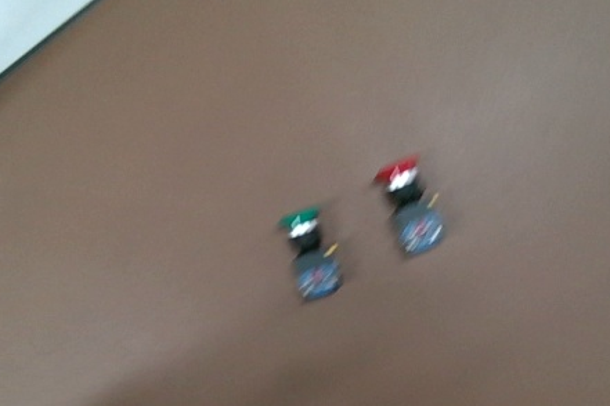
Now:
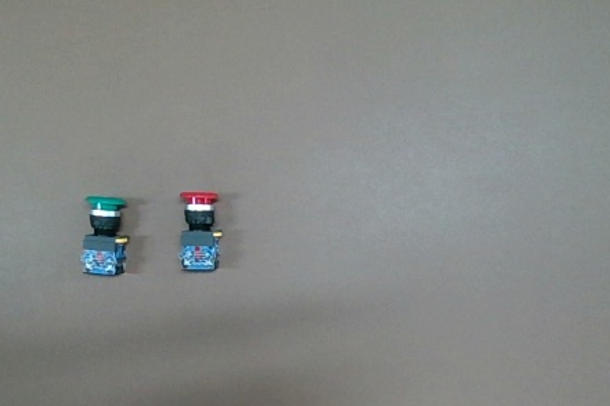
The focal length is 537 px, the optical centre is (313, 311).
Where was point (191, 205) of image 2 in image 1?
[395, 178]
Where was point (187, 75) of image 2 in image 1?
[332, 47]
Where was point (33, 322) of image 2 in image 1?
[268, 373]
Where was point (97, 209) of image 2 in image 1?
[294, 228]
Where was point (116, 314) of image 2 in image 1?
[350, 331]
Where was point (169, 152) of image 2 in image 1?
[343, 137]
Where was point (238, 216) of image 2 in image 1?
[444, 172]
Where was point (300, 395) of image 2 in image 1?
[589, 341]
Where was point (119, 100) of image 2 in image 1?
[271, 107]
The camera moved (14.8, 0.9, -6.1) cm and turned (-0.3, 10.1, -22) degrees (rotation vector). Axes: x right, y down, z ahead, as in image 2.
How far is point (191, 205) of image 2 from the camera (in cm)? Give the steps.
In image 1: (395, 178)
Lens distortion: small
Corrected for the turn = (395, 178) rotated by (0.3, -10.1, 22) degrees = (345, 200)
Disparity in x = 345 - 191 = 154 px
Pixels from centre = 345 - 313 = 32 px
Depth = (focal length * move right - pixels from centre * move ahead) / disparity = (537 * 14.8 - 32 * (-6.1)) / 154 = (7947.6 - (-195.2)) / 154 = 8142.8 / 154 = 52.9 cm
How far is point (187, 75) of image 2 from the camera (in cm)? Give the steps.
In image 1: (332, 47)
Lens distortion: small
Corrected for the turn = (332, 47) rotated by (0.3, -10.1, 22) degrees = (337, 54)
Disparity in x = 337 - 187 = 150 px
Pixels from centre = 337 - 313 = 24 px
Depth = (focal length * move right - pixels from centre * move ahead) / disparity = (537 * 14.8 - 24 * (-6.1)) / 150 = (7947.6 - (-146.4)) / 150 = 8094 / 150 = 54.0 cm
